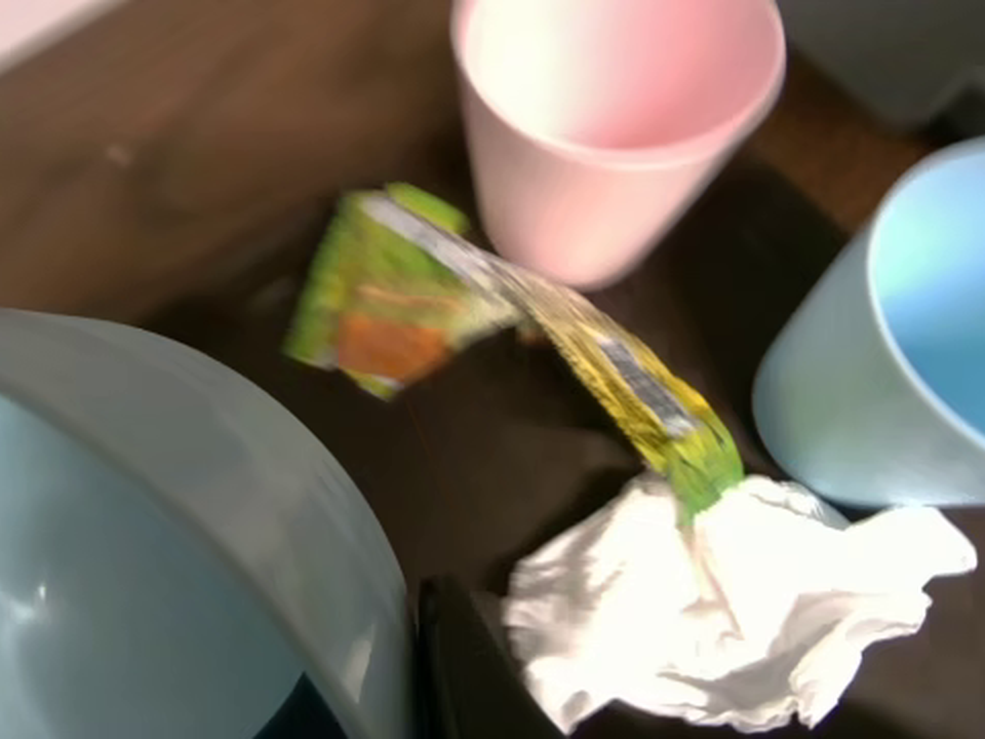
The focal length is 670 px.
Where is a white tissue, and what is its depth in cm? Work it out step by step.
Position in the image: (706, 625)
Edge pixels: (505, 604), (928, 604)
Apparent span = 928 - 505 = 423 px
True span ~ 10.8 cm
Depth = focal length * true span / apparent span = 670 * 10.8 / 423 = 17.1 cm
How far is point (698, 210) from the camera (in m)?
0.23
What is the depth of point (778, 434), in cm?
18.5
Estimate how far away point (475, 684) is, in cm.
6.2
